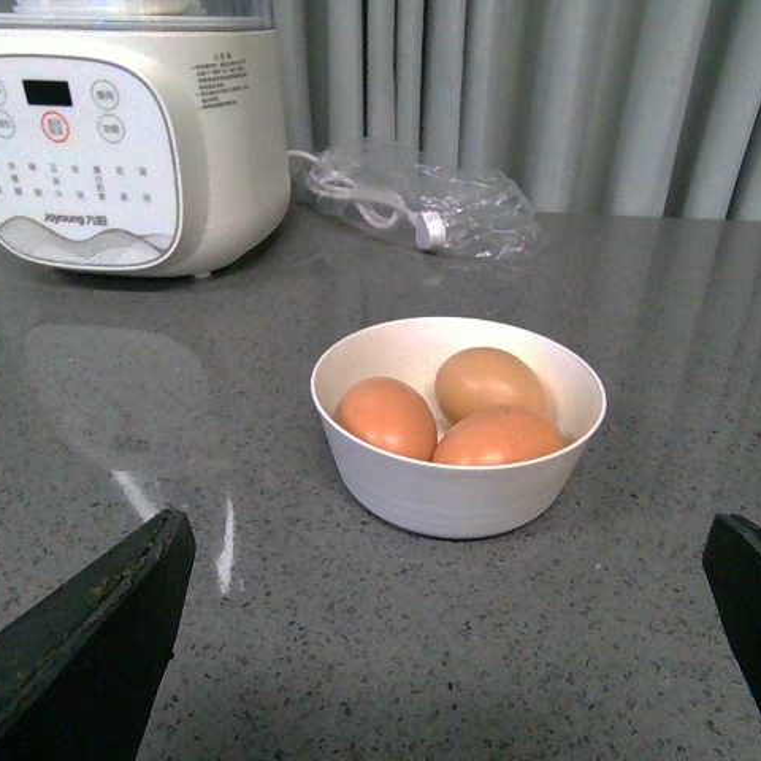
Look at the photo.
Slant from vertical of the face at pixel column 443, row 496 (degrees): 14
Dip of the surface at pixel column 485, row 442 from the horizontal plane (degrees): 17
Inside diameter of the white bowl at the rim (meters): 0.112
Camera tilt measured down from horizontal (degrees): 30
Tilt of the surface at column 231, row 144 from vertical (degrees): 1
